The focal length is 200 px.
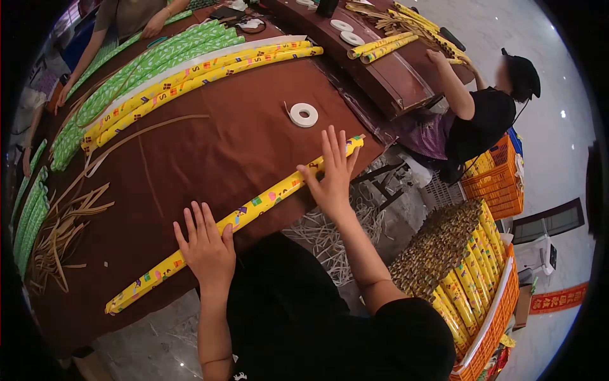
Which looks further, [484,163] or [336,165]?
[484,163]

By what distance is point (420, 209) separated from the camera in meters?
1.426

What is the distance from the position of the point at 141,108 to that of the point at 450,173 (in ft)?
4.016

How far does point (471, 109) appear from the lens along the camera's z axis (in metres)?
0.395

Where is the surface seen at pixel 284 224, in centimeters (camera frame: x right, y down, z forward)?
(-3.9, 6.6, 37.8)

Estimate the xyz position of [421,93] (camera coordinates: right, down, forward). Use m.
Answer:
(0.381, -0.316, 0.490)

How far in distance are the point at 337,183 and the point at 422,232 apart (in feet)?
2.444

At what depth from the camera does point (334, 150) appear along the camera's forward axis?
33.6cm

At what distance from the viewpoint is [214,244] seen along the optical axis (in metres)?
0.275

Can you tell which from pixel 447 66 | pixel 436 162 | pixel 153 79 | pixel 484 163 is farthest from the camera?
pixel 484 163

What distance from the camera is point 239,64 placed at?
404 millimetres

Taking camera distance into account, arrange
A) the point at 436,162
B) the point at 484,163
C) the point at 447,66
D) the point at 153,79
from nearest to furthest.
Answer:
the point at 153,79 → the point at 447,66 → the point at 436,162 → the point at 484,163

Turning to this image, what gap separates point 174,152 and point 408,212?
59.82 inches

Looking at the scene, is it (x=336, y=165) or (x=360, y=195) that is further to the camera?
(x=360, y=195)

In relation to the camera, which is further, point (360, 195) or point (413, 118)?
point (360, 195)

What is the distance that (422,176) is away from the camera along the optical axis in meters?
0.813

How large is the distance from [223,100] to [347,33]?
439 mm

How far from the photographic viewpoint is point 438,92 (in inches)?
21.87

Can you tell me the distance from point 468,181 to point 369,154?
116.3cm

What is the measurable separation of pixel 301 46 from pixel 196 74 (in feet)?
1.039

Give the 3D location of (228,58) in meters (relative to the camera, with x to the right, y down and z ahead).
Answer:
(-0.194, -0.340, 0.386)

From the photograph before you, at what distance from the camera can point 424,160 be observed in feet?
2.761

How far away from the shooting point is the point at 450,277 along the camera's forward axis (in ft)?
1.421
